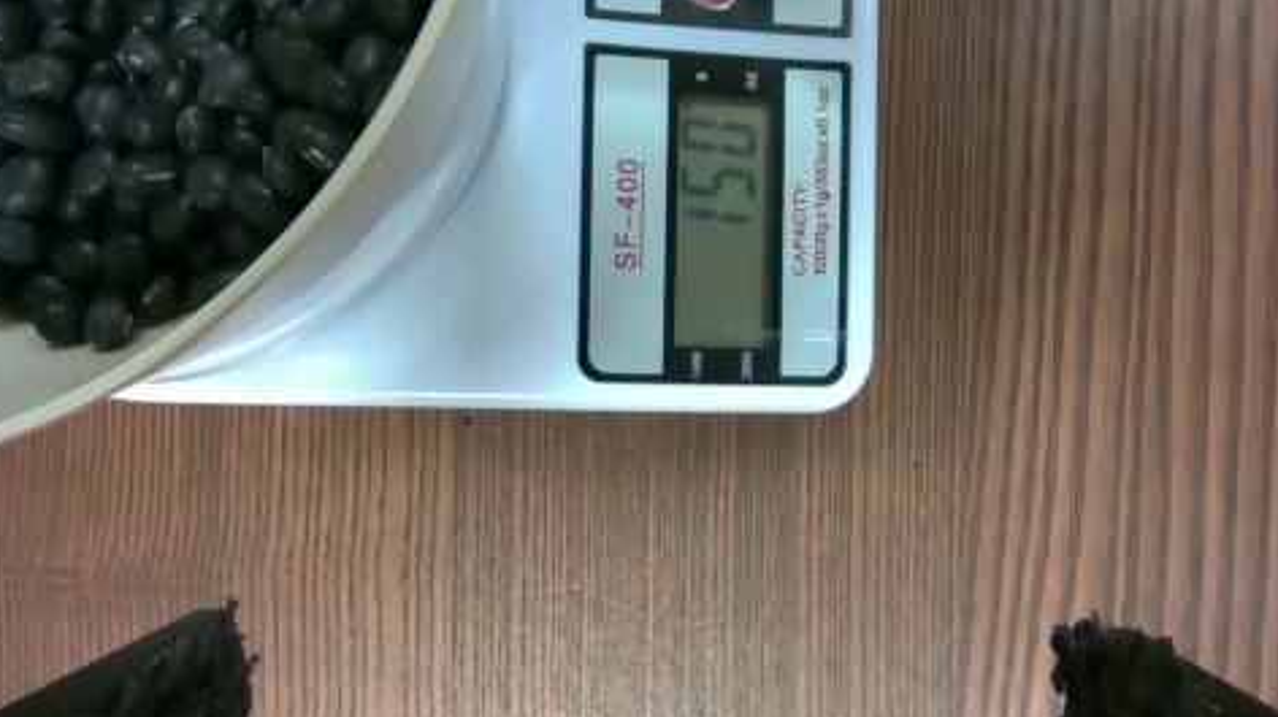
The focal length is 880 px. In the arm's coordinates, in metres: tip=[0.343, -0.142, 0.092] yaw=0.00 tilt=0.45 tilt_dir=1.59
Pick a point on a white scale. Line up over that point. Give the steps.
White scale: at (486, 193)
Where the gripper would land: (677, 499)
Offset right in the picture ≈ -0.038 m
Offset up in the picture ≈ 0.064 m
Picture right, in the arm's axes = (cos(yaw), sin(yaw)) = (cos(0.00), sin(0.00)) = (1.000, 0.000)
Picture up, in the arm's axes = (-sin(yaw), cos(yaw)) = (0.000, 1.000)
Move = offset right * picture right + offset up * picture up = -0.038 * (1.000, 0.000) + 0.064 * (0.000, 1.000) = (-0.038, 0.064) m
Target = tip + move = (0.343, -0.142) + (-0.038, 0.064) = (0.305, -0.078) m
Distance to move = sqrt((-0.038)^2 + 0.064^2) = 0.074 m
Already lined up (within 0.02 m)? 0.074 >= 0.02, so no
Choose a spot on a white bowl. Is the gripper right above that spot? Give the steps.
White bowl: at (134, 326)
Where the gripper would land: (677, 499)
Offset right in the picture ≈ -0.089 m
Offset up in the picture ≈ 0.037 m
Picture right, in the arm's axes = (cos(yaw), sin(yaw)) = (cos(0.00), sin(0.00)) = (1.000, 0.000)
Picture up, in the arm's axes = (-sin(yaw), cos(yaw)) = (0.000, 1.000)
Move = offset right * picture right + offset up * picture up = -0.089 * (1.000, 0.000) + 0.037 * (0.000, 1.000) = (-0.089, 0.037) m
Target = tip + move = (0.343, -0.142) + (-0.089, 0.037) = (0.254, -0.105) m
Distance to move = sqrt((-0.089)^2 + 0.037^2) = 0.096 m
Lined up (within 0.02 m)? 0.096 >= 0.02, so no
